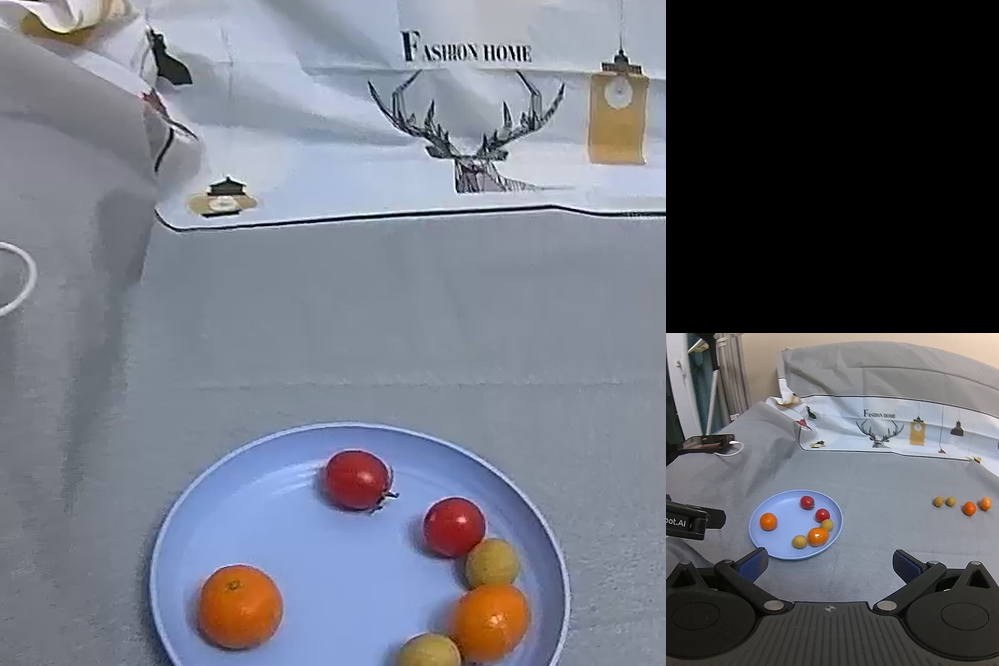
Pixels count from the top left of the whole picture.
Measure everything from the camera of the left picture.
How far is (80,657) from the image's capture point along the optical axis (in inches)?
12.12

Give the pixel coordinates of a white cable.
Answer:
[30,281]

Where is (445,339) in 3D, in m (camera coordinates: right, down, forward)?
(0.078, 0.003, 0.558)

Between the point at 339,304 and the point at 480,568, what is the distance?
0.257 m

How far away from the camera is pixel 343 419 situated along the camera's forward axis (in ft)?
1.602

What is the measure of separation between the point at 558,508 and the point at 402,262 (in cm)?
25.7

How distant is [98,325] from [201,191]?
288 mm

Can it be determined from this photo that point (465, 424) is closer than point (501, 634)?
No

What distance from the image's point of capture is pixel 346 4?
2.313 ft

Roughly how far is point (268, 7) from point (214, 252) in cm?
25.2

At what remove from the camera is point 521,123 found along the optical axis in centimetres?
76.9

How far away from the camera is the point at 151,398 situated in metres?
0.486

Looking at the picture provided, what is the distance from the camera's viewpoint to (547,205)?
0.699 meters

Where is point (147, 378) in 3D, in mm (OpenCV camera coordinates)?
(-117, 28, 499)

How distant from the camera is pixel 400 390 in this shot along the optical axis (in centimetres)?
51.4

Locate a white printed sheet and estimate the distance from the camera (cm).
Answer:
(490,108), 75.9 cm

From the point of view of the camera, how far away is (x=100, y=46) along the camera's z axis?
0.614 metres

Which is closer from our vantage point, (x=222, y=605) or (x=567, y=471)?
(x=222, y=605)

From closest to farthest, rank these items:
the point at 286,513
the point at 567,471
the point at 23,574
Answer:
1. the point at 23,574
2. the point at 286,513
3. the point at 567,471
